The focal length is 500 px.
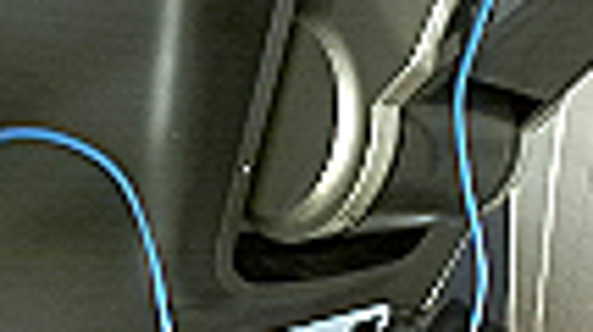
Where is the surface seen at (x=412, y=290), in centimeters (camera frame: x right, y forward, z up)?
(11.2, 46.5, -12.1)

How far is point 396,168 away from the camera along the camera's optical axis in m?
0.230

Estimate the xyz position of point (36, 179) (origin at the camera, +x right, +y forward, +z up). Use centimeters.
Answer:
(-11.1, 22.0, -0.6)

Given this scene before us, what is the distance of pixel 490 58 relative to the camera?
0.223 metres

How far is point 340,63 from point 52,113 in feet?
0.410

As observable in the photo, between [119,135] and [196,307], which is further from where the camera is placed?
[196,307]

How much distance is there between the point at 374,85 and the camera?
0.708ft

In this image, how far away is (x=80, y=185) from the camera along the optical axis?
233mm

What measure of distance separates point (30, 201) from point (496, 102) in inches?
9.70

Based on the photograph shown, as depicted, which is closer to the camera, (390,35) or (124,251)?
(390,35)

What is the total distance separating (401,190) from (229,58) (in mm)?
104

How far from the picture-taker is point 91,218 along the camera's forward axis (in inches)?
9.48

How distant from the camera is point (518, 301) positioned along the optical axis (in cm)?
178.4

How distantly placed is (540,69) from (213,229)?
18.8cm

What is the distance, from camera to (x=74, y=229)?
9.32 inches

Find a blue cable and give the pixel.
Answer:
[152,257]

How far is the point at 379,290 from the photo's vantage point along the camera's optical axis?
1.396 ft
